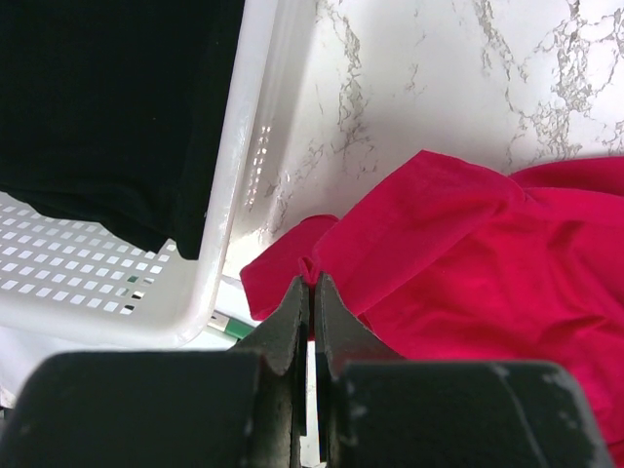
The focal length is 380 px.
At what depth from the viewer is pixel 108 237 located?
285 mm

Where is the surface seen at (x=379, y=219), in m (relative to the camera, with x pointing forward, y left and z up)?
(0.234, -0.038, 0.010)

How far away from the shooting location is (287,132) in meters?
0.29

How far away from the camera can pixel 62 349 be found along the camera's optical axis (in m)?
0.35

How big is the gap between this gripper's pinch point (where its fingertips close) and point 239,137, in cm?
8.6

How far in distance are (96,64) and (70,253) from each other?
0.13 metres

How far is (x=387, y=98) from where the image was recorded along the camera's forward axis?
0.28 m

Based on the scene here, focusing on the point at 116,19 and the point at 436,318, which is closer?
the point at 116,19

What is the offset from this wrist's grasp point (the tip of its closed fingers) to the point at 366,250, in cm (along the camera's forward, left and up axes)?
(8.1, -3.1, 1.0)

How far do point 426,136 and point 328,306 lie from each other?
0.22m

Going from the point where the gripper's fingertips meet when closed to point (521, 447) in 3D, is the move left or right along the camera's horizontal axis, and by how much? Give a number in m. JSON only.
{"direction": "right", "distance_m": 0.017}

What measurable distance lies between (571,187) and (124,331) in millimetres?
327

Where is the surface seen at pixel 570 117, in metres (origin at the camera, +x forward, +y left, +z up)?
(0.282, -0.189, 0.088)

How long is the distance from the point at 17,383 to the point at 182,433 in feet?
1.50

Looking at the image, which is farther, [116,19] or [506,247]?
[506,247]

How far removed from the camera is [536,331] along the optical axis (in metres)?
0.33

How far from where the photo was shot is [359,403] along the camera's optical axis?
0.03m

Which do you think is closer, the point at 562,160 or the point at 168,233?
the point at 168,233

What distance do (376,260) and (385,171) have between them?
0.10 m

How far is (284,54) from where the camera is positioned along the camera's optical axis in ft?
0.89

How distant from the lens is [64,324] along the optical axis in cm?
22.2

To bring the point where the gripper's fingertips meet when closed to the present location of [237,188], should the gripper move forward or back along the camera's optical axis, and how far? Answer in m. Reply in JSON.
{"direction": "forward", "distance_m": 0.051}

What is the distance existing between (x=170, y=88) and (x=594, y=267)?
1.146ft

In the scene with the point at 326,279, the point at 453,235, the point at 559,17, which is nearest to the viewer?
the point at 326,279

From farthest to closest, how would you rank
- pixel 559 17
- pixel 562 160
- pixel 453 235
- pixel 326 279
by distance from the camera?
pixel 562 160 > pixel 559 17 > pixel 453 235 > pixel 326 279

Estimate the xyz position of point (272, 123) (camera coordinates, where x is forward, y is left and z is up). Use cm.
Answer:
(28.7, 3.4, 8.4)

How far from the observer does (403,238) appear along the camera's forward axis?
0.23m
